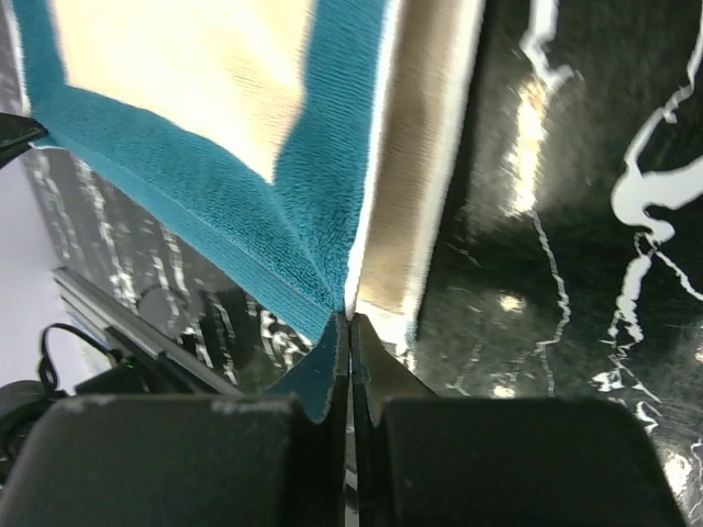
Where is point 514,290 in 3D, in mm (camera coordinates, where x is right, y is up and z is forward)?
(53, -7, 144)

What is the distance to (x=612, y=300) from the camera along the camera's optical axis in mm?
124

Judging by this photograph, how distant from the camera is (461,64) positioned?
0.13 metres

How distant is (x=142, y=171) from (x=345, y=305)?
167 mm

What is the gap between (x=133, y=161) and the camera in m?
0.25

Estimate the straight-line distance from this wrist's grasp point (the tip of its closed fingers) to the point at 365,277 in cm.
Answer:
3.5

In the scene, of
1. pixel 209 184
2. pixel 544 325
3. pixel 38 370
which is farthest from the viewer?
pixel 38 370

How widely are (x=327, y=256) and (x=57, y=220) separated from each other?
0.51m

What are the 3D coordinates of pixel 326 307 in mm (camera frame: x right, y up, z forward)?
(-11, -15, 164)

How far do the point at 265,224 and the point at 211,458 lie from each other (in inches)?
6.29

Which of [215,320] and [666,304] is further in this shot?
[215,320]

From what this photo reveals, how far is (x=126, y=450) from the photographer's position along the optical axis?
0.104ft

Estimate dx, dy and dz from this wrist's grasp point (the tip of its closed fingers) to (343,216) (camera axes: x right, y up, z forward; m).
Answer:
(-0.003, 0.038, 0.008)

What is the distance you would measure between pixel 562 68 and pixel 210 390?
348mm

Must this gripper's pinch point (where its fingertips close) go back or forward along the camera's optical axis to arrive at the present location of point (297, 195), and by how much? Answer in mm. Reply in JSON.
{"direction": "forward", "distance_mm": 22}

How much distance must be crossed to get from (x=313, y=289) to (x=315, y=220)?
0.088ft

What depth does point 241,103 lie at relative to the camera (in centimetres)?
19.2

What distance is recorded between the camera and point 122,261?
40.6 cm

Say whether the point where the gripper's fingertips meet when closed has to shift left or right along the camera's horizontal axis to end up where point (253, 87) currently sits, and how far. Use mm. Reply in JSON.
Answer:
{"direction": "left", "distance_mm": 42}

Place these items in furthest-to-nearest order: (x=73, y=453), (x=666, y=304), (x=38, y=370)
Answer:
(x=38, y=370) > (x=666, y=304) > (x=73, y=453)

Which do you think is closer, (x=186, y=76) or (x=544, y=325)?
(x=544, y=325)

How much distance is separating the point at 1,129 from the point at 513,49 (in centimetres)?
36.7

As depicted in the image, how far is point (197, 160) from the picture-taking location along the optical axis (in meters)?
0.22

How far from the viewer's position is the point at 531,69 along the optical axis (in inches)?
4.61

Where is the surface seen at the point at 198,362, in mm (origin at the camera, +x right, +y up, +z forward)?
(-134, -81, 365)

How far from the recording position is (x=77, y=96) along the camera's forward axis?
0.30 meters

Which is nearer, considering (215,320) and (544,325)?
(544,325)
